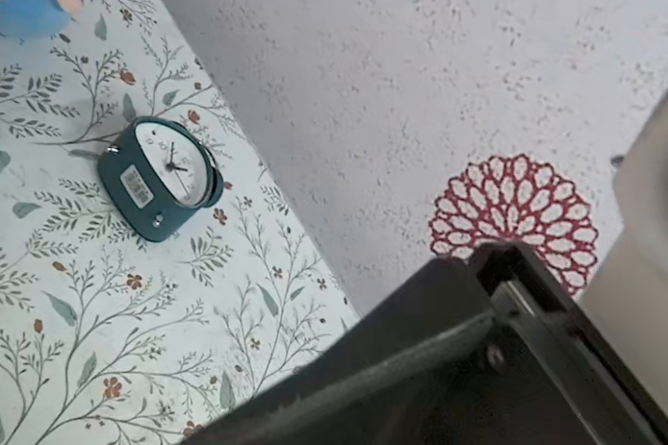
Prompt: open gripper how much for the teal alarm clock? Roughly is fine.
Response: 9 cm

